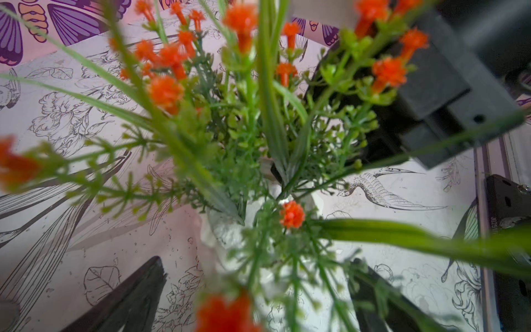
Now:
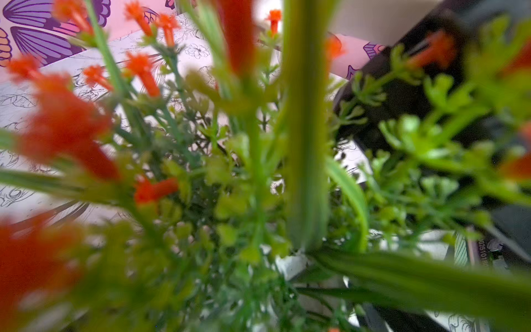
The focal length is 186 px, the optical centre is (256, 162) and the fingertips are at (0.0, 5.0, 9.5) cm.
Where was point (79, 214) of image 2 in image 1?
[115, 172]
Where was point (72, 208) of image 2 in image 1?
[105, 169]
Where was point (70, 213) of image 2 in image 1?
[107, 171]
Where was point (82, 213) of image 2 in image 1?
[117, 171]
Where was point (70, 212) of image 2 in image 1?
[107, 170]
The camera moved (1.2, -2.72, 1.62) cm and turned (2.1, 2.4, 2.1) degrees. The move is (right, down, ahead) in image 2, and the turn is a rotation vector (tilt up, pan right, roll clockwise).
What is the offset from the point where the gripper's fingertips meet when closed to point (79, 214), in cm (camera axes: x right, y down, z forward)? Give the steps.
Match in image 1: (115, 172)
Lens distortion: small, but non-square pixels can throw off triangulation
Depth by eye ≈ 20.4 cm
Right of the camera ≈ -19.4 cm
Down from the camera ≈ 5.3 cm
From the fingertips = (right, down, depth) − fingertips = (-19.4, 5.3, 20.4) − (0.0, 5.0, 9.5) = (-19.4, 0.3, 10.9) cm
Would closing now pinch that exact spot? no
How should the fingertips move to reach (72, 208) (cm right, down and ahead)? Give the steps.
Match in image 1: (105, 169)
Lens distortion: small
Corrected for the turn = (105, 169) rotated by (-2.1, -2.4, -2.1) degrees = (92, 182)
Disparity in y = 182 − 208 = -26 px
Pixels from centre = 182 − 162 = 20 px
Depth = (focal length × move down − pixels from centre × move ahead) ÷ disparity = (186 × (-2.72) − 20 × 1.62) ÷ (-26) = (-505.92 − 32.4) ÷ (-26) = -538.32 ÷ (-26) = 20.7 cm
Right of the camera ≈ -20.6 cm
Down from the camera ≈ 4.9 cm
From the fingertips = (right, down, depth) − fingertips = (-20.6, 4.9, 20.7) − (0.0, 5.0, 9.5) = (-20.6, -0.1, 11.2) cm
Would closing now pinch that exact spot? no
